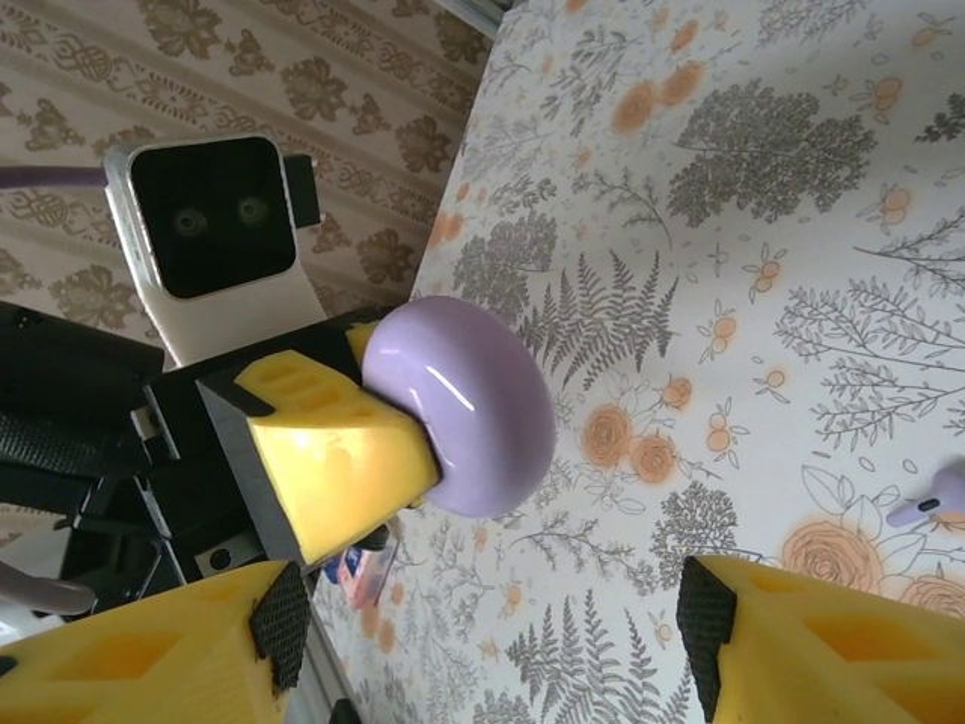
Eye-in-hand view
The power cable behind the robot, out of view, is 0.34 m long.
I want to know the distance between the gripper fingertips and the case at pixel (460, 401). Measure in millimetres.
approximately 32 millimetres
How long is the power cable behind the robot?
The power cable is 0.34 m long.
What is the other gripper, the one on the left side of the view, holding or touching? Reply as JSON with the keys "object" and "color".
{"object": "smooth rounded case", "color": "light purple"}
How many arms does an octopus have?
An octopus has eight arms.
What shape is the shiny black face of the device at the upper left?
It is roughly square with rounded corners.
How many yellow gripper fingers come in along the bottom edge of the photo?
There are two yellow fingers along the bottom edge.
